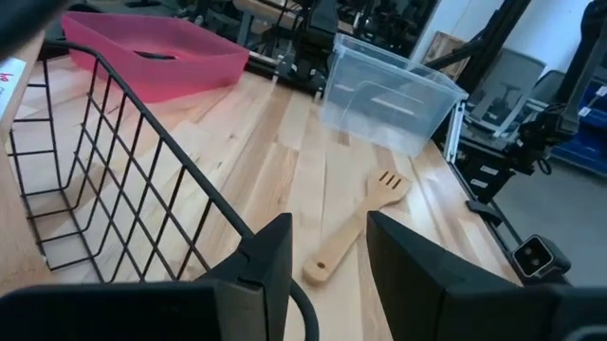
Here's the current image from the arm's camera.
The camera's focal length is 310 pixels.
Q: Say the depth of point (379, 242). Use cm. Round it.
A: 9 cm.
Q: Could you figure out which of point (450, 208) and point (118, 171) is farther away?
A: Point (450, 208).
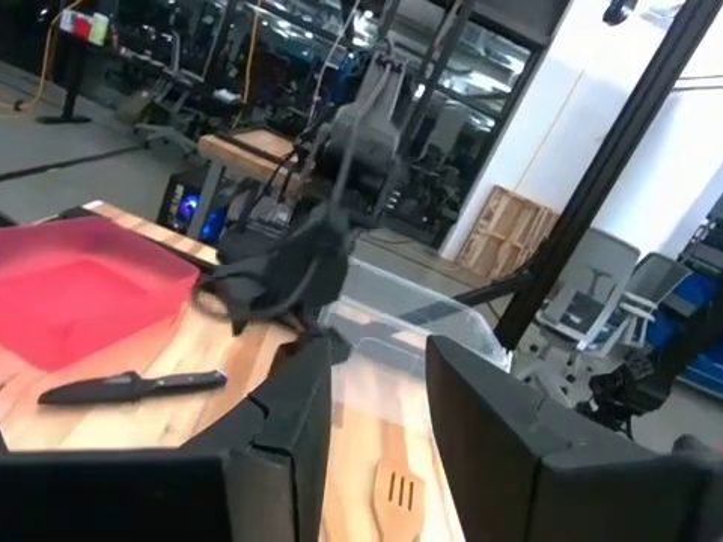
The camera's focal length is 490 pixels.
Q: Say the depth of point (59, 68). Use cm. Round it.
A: 435 cm.
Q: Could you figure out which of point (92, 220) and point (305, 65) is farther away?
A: Point (305, 65).
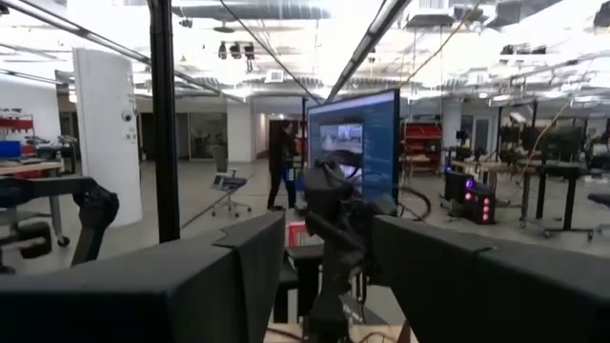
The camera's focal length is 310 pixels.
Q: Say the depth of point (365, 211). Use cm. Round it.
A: 46 cm.
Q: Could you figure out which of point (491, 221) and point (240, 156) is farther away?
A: Point (240, 156).
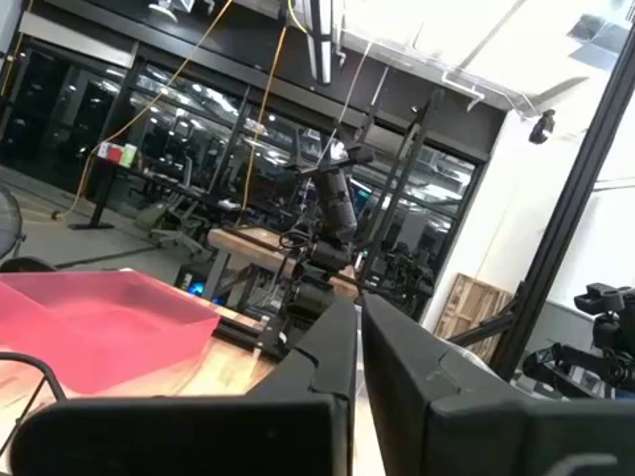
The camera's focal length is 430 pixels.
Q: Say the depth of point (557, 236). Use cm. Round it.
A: 73 cm.
